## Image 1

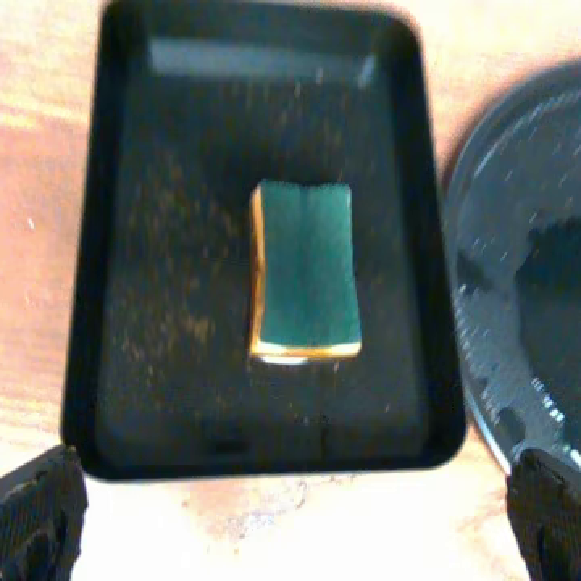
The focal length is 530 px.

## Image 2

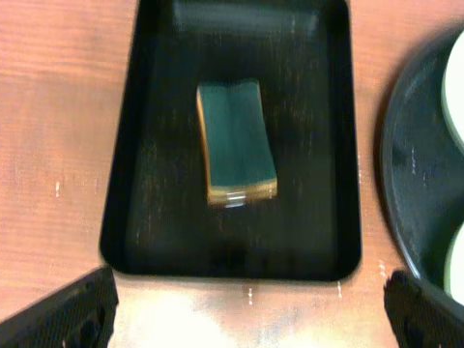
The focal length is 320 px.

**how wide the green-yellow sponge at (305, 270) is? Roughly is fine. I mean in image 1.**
2 inches

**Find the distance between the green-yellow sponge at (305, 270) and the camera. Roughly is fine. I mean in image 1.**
11 inches

